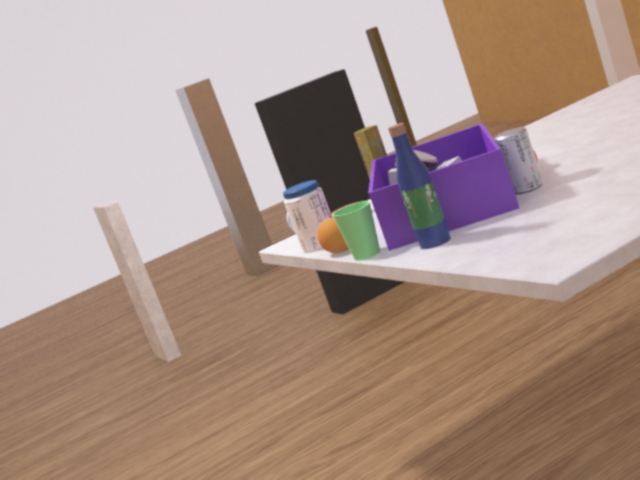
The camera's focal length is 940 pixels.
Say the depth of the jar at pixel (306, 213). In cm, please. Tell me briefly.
Roughly 199 cm.
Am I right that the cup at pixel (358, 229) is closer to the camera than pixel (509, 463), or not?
yes
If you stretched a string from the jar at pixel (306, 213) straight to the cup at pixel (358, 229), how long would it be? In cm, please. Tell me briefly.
Estimated: 24 cm.
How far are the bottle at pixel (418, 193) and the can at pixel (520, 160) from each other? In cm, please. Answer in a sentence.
It comes to 27 cm.
